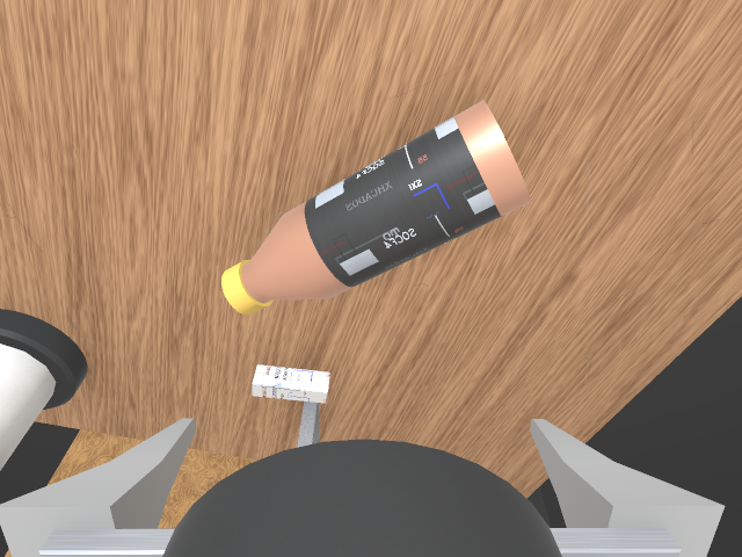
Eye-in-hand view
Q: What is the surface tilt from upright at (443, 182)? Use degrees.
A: 62
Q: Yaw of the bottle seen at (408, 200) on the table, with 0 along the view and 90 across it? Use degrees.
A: 58
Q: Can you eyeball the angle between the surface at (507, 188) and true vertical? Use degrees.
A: 83
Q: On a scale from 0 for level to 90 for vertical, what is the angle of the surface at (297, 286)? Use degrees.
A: 21
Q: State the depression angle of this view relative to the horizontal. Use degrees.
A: 53
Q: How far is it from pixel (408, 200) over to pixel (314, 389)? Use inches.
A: 7.3
